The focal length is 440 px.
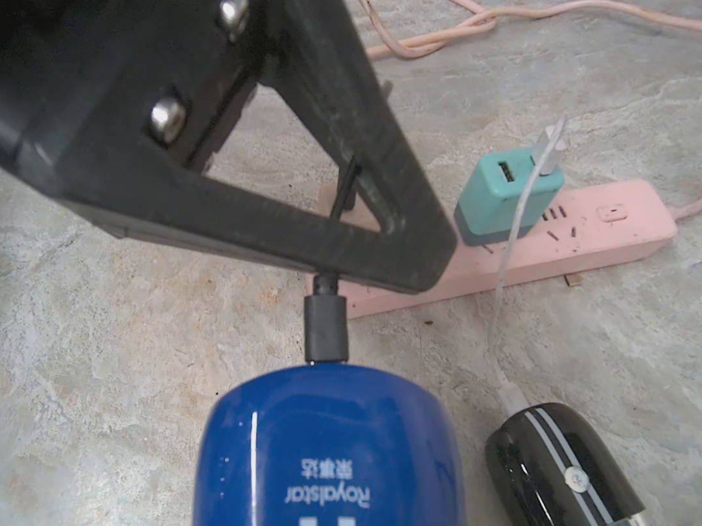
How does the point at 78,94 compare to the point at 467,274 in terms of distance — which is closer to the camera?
the point at 78,94

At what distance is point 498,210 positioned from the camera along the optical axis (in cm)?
24.2

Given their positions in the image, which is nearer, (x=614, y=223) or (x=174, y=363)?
(x=174, y=363)

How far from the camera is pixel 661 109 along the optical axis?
38.9cm

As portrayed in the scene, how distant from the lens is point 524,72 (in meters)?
0.407

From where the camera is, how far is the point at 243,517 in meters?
0.071

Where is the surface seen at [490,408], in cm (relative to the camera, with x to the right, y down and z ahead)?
(7.6, 7.6, 24.0)

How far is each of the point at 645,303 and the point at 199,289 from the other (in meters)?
0.281

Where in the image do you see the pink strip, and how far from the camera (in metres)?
(597,230), 0.278 metres

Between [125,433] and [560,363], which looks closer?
[125,433]

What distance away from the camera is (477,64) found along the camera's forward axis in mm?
411

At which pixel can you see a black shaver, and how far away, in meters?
(566, 484), 0.190 meters

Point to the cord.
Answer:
(346, 189)

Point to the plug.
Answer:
[325, 324]

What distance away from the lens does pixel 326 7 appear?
3.52 inches

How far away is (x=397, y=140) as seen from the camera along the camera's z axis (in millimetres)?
99

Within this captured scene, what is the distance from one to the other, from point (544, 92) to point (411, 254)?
35.2 cm

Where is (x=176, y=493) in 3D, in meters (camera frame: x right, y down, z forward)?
(-0.088, 0.108, 0.205)

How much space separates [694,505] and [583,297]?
0.115 metres

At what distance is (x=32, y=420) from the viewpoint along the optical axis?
8.66 inches

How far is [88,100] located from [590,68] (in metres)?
0.446
